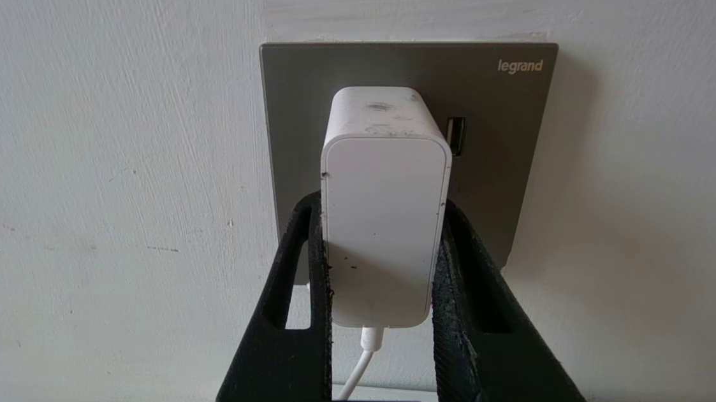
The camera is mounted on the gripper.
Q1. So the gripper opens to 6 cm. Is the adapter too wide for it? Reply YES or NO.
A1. NO

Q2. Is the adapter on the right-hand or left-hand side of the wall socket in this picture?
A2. Left

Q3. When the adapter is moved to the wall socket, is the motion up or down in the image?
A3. Up

